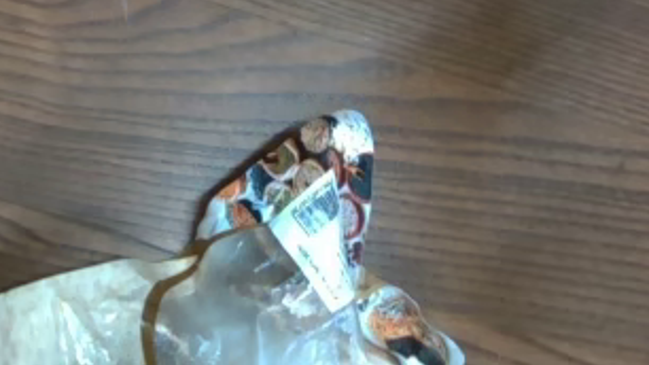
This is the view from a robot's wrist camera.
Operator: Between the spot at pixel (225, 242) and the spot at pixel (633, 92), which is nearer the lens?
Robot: spot at pixel (225, 242)
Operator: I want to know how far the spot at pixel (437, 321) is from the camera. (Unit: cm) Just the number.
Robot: 35.9
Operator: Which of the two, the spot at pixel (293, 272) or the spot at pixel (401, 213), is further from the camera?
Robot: spot at pixel (401, 213)
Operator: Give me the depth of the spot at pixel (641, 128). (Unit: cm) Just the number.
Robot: 40.4
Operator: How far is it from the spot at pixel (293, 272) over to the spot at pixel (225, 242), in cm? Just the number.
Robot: 3.6
